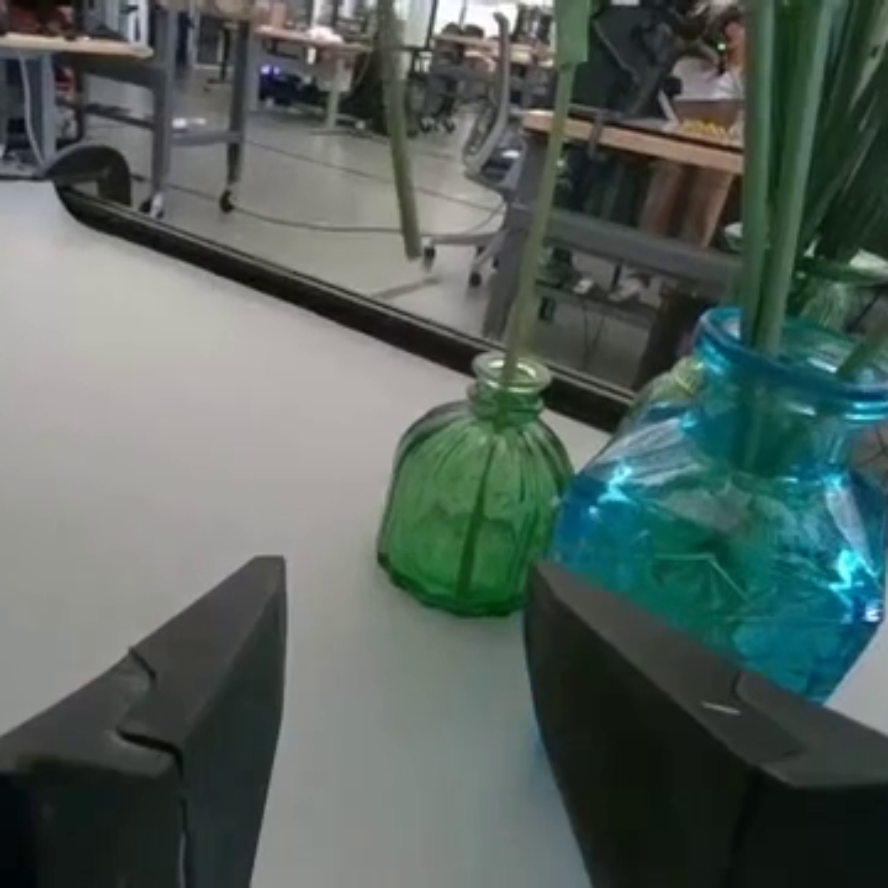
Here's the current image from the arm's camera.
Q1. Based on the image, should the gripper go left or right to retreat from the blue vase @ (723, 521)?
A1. left

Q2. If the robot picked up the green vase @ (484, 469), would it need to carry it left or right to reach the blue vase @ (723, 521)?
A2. right

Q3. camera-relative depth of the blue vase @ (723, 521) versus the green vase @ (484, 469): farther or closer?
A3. closer

